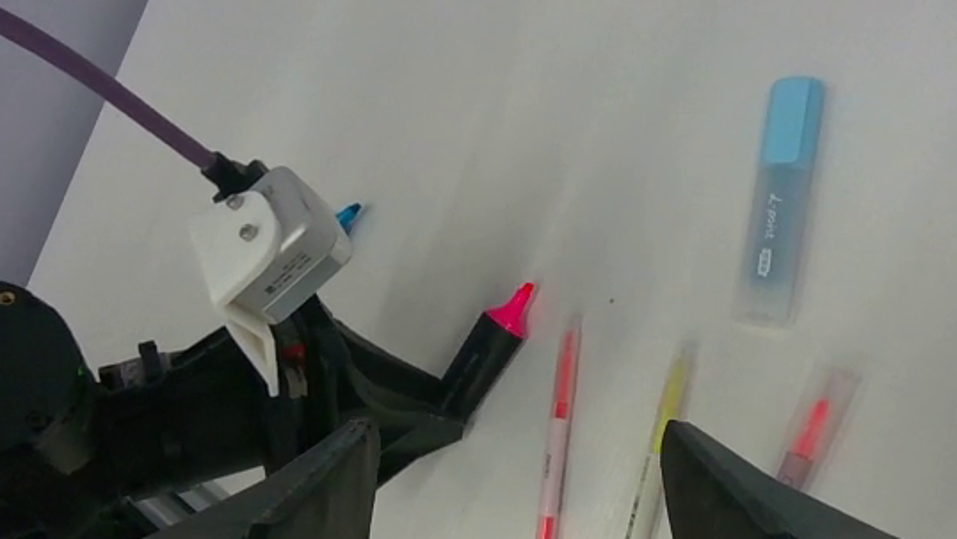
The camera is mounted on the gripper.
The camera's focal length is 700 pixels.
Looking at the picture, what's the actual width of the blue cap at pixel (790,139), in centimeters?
approx. 2.3 centimetres

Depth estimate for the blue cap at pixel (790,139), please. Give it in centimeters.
approx. 31.1 centimetres

